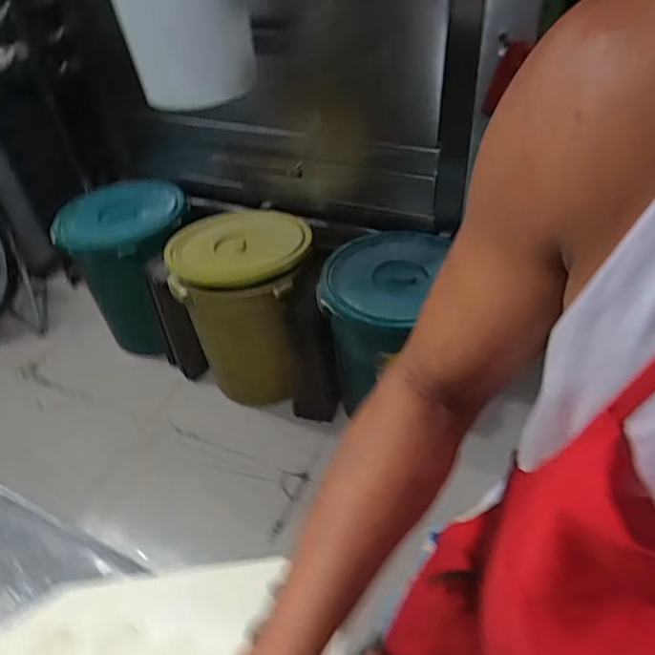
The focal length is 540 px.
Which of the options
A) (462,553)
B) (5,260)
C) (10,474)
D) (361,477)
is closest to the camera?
(361,477)

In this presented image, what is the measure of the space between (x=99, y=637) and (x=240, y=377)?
3.979ft

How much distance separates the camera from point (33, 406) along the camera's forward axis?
1869mm

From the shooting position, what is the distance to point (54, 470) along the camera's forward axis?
1.62 metres

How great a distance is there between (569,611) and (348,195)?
1.44m

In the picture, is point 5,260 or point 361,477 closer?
point 361,477

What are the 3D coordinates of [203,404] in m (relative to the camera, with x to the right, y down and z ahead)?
(-0.413, 0.257, 1.790)

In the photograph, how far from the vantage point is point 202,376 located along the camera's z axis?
1876 mm

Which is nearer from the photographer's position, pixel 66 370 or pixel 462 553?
pixel 462 553

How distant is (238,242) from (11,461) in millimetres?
948

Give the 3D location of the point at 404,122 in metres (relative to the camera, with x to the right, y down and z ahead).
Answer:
(0.245, -0.652, 1.705)

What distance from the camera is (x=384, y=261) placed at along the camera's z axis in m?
1.52

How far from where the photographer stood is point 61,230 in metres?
1.74

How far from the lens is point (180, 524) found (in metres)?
1.62

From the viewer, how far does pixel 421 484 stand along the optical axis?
1.293 feet

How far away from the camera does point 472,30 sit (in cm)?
127.9

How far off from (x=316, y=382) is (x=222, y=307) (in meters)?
0.38

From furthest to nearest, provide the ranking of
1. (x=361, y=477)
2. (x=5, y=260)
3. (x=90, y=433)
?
(x=5, y=260) → (x=90, y=433) → (x=361, y=477)

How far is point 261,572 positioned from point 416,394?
0.34 meters

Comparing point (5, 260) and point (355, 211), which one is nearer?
point (355, 211)

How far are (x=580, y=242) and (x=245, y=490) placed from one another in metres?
1.61

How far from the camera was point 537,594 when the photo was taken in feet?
1.08

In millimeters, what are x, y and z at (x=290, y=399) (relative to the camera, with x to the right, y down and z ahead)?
(-124, 244, 1815)
